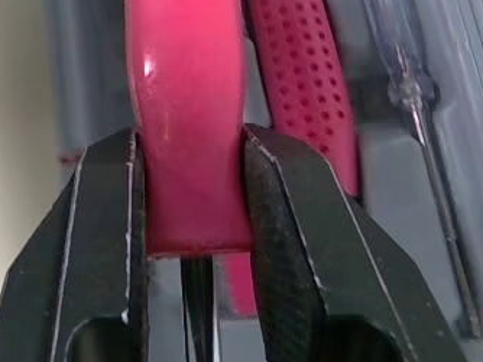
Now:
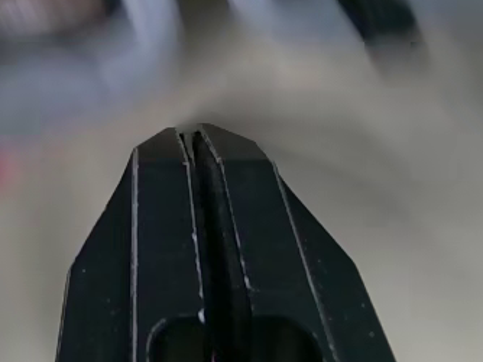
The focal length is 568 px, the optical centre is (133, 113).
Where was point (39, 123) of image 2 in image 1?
out of view
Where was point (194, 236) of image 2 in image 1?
on the gripper
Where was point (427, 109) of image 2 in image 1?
out of view
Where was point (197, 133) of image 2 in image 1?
on the gripper
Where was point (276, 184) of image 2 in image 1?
on the gripper
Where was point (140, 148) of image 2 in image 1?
on the gripper
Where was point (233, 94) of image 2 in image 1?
out of view
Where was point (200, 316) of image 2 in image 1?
on the gripper
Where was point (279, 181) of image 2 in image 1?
on the gripper
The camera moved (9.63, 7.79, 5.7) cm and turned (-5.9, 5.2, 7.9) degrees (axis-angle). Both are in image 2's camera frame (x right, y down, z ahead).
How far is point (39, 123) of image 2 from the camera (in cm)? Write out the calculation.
Match in image 1: out of view, so can't triangulate
Depth ~ 9.8 cm
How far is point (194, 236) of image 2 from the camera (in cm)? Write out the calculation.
Match in image 1: it moves with the camera, so can't triangulate
Depth ~ 6.6 cm
